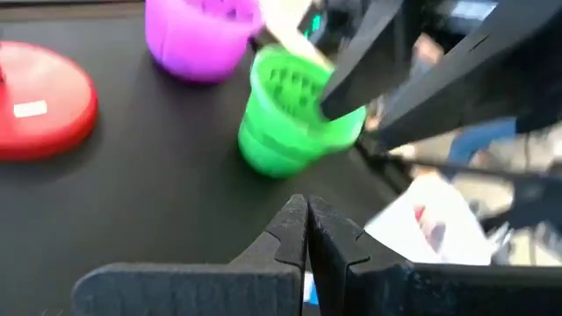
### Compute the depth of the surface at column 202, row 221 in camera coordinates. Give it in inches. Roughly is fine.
Approximately 14 inches.

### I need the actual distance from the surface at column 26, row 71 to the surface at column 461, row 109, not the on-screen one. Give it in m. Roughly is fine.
Around 0.42 metres, point to point.

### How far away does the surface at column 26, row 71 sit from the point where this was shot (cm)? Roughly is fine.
Looks like 32 centimetres.

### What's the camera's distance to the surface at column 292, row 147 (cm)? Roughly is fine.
35 centimetres or so.

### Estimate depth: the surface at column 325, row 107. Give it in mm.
That's 113 millimetres.

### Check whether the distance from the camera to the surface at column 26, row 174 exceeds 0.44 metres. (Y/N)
N.

